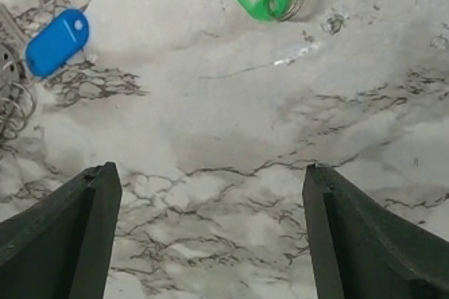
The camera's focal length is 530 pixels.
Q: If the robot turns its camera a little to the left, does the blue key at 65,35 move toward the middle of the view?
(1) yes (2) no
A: (1)
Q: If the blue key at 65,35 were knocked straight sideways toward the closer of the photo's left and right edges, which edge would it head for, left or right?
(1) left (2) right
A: (1)
